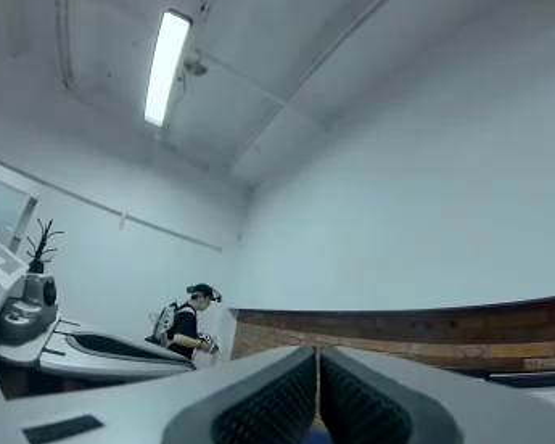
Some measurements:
Looking through the camera, point (158, 304) is about 264 centimeters away.
From the viewpoint of this photo, point (190, 137) is 295 centimeters away.
Comparing point (402, 317) with point (399, 171), the object at greater depth is point (399, 171).
Between point (382, 235) and point (275, 118), the lens is nearest to point (382, 235).
Point (335, 256) lies at roughly 142 centimeters from the camera.
